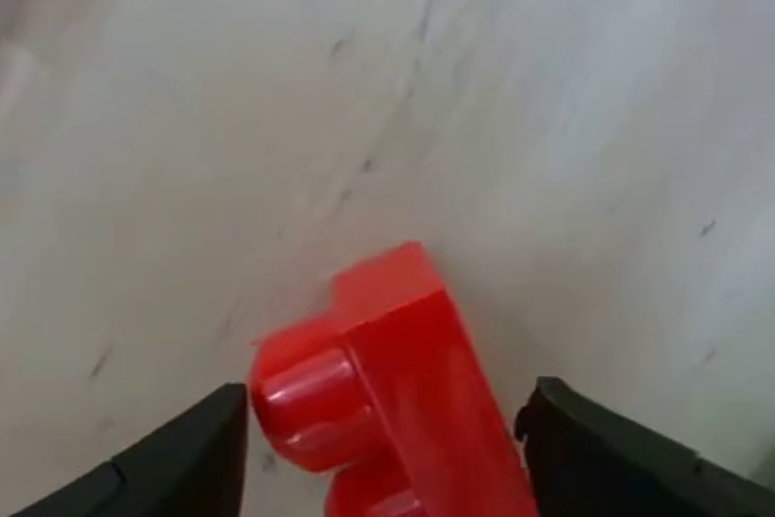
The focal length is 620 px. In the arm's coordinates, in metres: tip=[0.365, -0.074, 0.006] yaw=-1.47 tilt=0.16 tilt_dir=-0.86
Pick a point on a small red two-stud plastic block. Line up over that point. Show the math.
Small red two-stud plastic block: at (399, 434)
Spot straight below the gripper: (385, 405)
Gap right in the image ≈ 0.000 m
Gap up in the image ≈ 0.001 m
Image right, in the arm's axes = (cos(yaw), sin(yaw)) = (cos(-1.47), sin(-1.47)) = (0.101, -0.995)
Image up, in the arm's axes = (-sin(yaw), cos(yaw)) = (0.995, 0.101)
Move = gap right × image right + gap up × image up = 0.000 × (0.101, -0.995) + 0.001 × (0.995, 0.101) = (0.001, 0.000) m
Goal = tip + move = (0.365, -0.074) + (0.001, 0.000) = (0.366, -0.074) m
Length of the move = √(0.001² + 0.000²) = 0.001 m
Lined up to begin with (within 0.02 m)? 0.001 < 0.02, so yes
